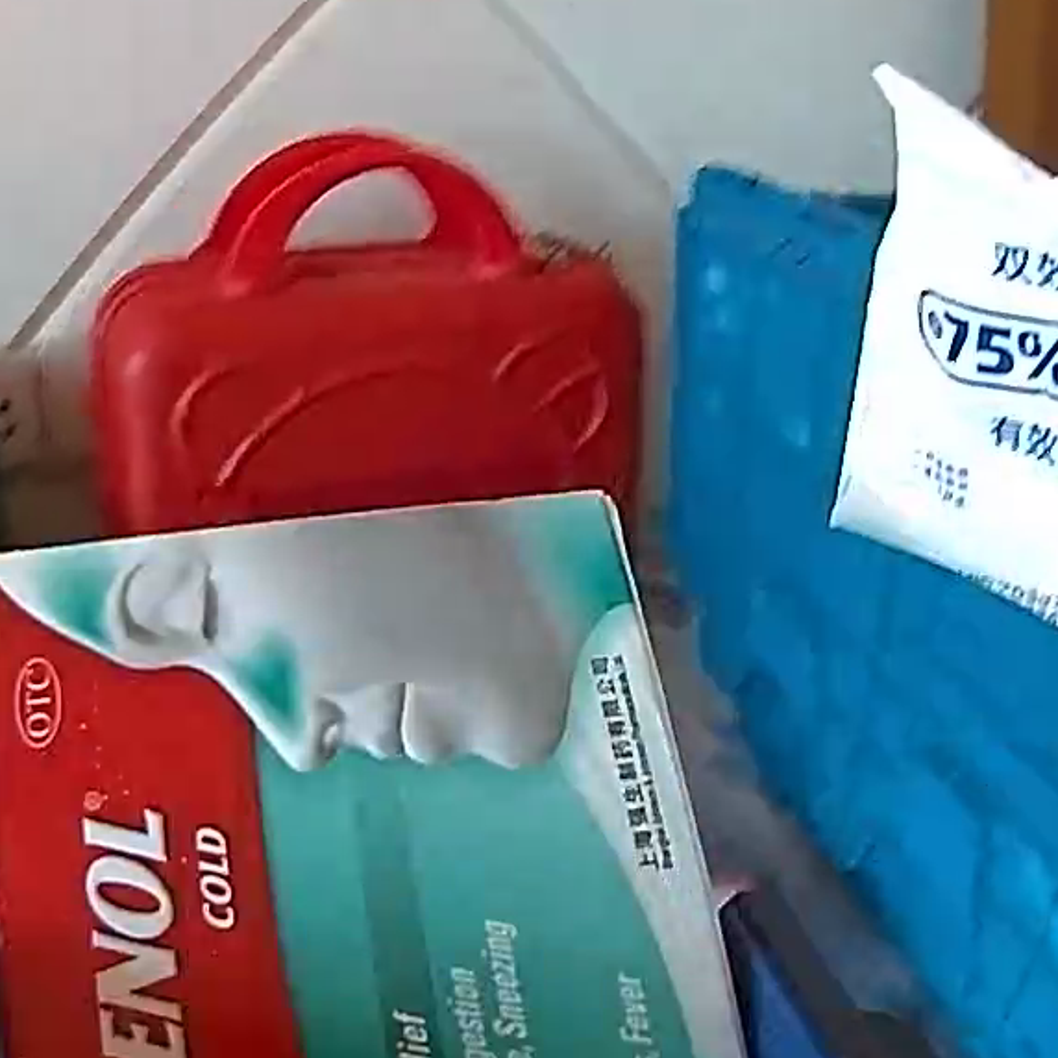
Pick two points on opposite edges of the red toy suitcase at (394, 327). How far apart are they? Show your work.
True span ≈ 28.1 cm
Edges: (87, 338), (641, 319)
Span in the image = √((641 − 87)² + (338 − 319)²) = 554 px
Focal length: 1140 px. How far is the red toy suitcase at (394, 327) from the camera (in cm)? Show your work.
Depth = focal length × true span ÷ span in the image = 1140 × 28.1 ÷ 554 = 57.8 cm
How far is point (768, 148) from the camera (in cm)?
72.3
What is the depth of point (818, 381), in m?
0.383
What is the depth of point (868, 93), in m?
0.720
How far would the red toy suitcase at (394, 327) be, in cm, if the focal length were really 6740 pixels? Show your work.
Depth = focal length × true span ÷ span in the image = 6740 × 28.1 ÷ 554 = 341.9 cm
